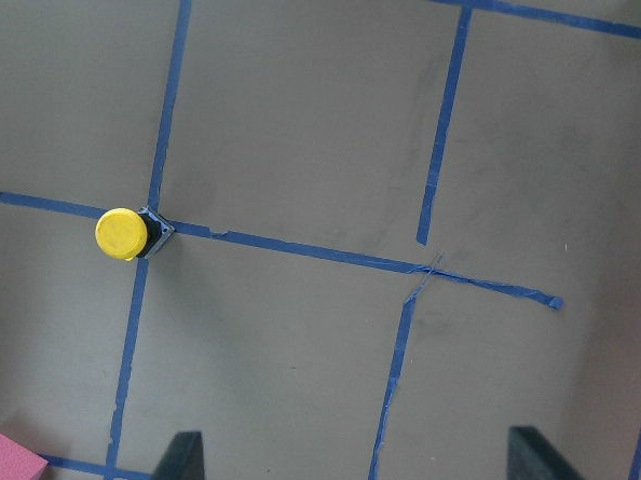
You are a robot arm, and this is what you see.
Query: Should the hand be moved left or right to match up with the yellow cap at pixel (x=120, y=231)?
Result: left
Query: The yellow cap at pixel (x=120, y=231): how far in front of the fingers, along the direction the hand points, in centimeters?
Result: 21.9
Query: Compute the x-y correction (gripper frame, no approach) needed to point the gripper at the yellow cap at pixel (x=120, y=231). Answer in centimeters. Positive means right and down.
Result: [-15.9, -5.7]
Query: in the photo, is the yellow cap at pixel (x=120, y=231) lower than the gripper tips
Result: no
